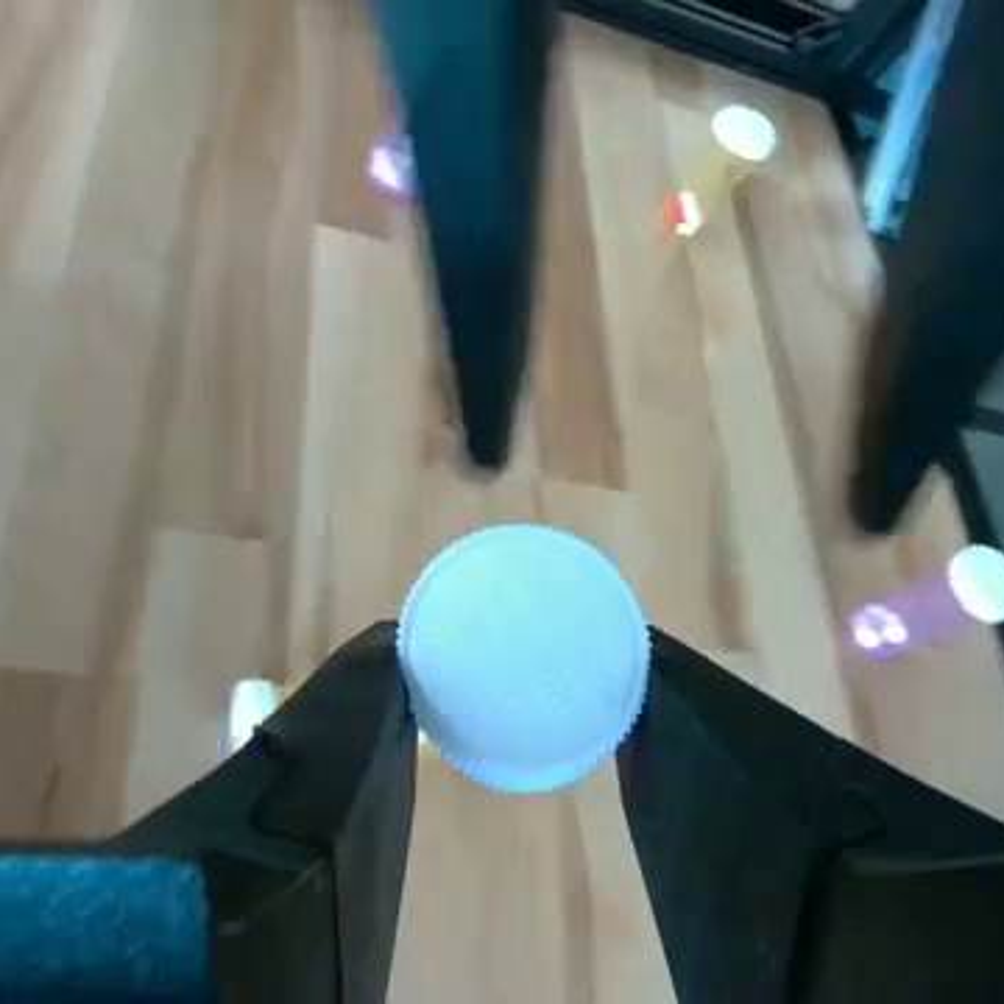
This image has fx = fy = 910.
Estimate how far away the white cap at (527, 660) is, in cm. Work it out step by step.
Real span ≈ 2.7 cm
Opposite edges: (493, 528), (561, 787)
Span in pixels = sqrt((561 - 493)^2 + (787 - 528)^2) = 268 px
Distance from the camera = focal length * real span / span in pixels = 910 * 2.7 / 268 = 9.2 cm
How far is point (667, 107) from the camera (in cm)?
49.6
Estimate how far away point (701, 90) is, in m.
0.52
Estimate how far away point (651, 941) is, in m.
0.29
